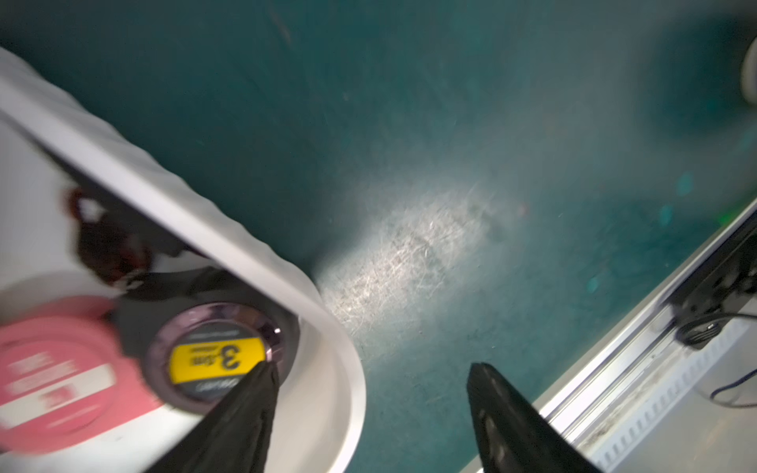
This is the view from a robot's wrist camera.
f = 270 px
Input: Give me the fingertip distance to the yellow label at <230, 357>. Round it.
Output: 6 cm
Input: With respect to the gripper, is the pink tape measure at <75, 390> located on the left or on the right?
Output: left
